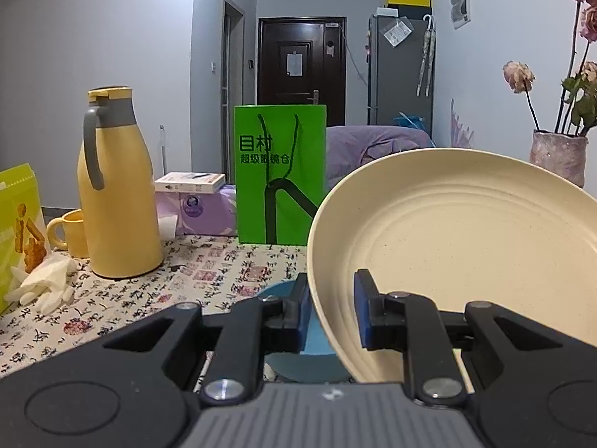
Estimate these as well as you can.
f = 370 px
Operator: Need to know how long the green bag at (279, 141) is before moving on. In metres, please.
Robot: 0.274 metres
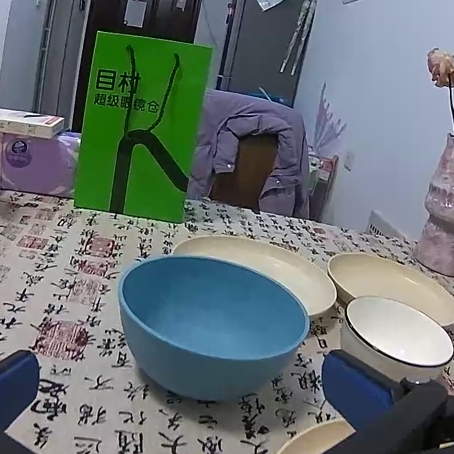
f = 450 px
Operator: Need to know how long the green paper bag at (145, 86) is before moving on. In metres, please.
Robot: 0.273 metres
